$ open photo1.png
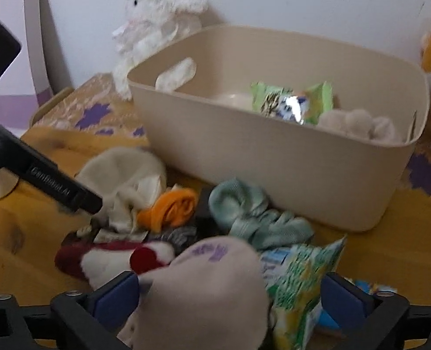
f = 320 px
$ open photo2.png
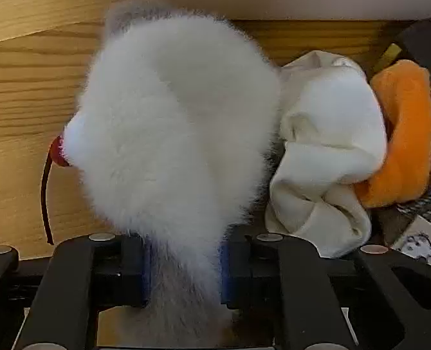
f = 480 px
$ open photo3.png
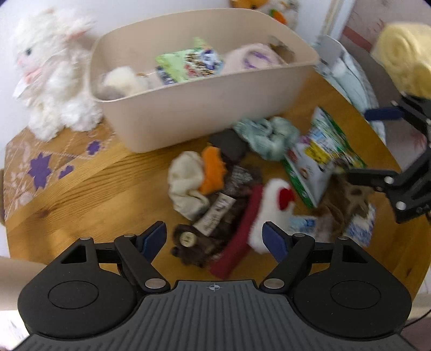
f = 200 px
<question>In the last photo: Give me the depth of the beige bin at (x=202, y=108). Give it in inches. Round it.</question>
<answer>9 in</answer>
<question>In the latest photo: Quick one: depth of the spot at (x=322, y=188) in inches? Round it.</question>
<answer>9 in</answer>
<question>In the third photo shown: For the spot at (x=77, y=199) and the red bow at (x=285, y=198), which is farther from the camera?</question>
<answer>The spot at (x=77, y=199)</answer>
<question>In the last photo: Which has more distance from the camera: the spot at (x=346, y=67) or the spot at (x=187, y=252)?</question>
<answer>The spot at (x=346, y=67)</answer>
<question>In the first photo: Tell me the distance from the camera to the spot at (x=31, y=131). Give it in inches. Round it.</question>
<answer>20 in</answer>
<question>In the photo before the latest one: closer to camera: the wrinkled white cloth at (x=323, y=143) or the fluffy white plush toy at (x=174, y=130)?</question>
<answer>The fluffy white plush toy</answer>
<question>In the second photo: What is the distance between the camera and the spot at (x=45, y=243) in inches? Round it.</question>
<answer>7 in</answer>
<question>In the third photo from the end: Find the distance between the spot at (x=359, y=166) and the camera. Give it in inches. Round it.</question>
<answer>9 in</answer>
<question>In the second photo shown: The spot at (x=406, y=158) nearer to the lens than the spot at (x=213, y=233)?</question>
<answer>No</answer>
